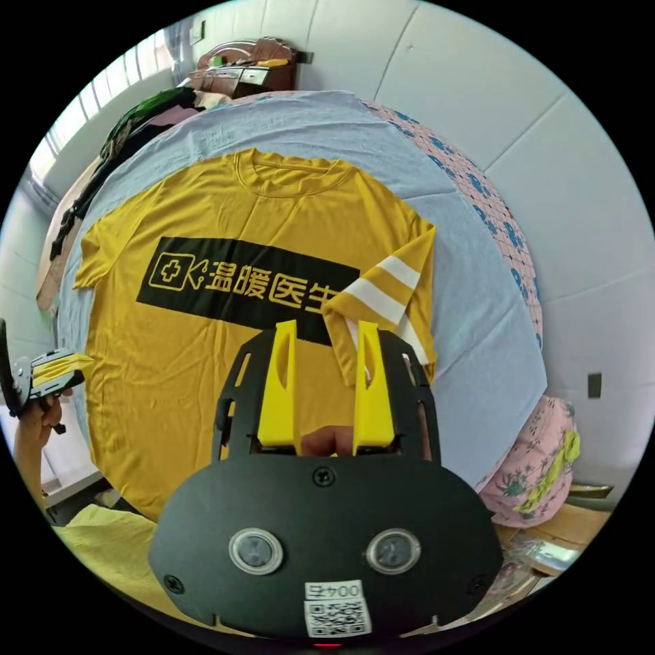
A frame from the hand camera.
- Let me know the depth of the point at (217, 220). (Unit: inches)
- Approximately 9.6 inches.
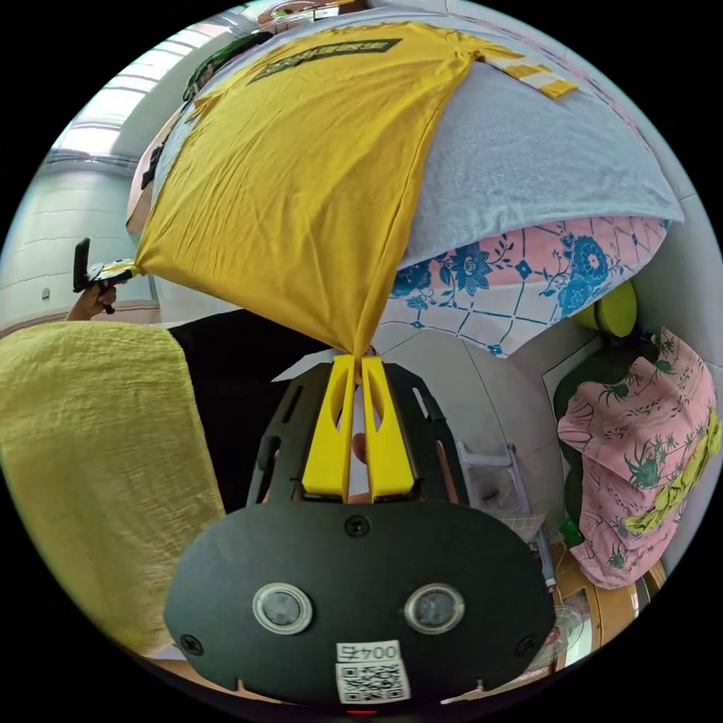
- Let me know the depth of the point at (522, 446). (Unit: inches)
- Approximately 37.9 inches.
